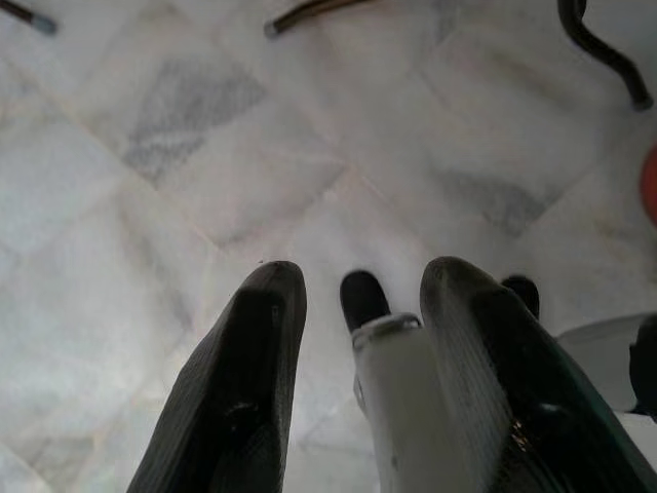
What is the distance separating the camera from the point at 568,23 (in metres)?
0.526

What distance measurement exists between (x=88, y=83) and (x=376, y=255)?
1.831 ft

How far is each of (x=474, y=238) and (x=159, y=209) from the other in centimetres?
51.5

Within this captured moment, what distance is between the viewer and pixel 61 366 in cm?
66.7

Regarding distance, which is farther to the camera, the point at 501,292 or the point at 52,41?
the point at 52,41

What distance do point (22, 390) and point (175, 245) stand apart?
1.109ft

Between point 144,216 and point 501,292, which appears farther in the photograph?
point 144,216

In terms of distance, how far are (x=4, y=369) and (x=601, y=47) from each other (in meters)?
1.054

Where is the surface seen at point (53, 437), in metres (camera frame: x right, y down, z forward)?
(-0.448, 0.300, 0.665)

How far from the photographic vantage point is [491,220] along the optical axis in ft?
2.224

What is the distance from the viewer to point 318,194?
67.3 centimetres

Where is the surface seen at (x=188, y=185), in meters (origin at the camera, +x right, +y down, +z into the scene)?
(-0.235, -0.105, 0.675)

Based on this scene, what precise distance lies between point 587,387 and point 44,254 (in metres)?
0.795

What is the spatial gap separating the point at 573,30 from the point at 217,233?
585 millimetres

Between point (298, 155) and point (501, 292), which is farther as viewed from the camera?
point (298, 155)

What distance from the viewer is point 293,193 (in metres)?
0.673

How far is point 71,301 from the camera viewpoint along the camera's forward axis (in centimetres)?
67.0

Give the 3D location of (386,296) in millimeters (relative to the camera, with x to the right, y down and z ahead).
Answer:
(87, 75, 669)

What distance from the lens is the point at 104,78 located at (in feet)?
2.253

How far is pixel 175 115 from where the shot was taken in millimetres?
680

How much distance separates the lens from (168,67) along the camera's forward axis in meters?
0.684
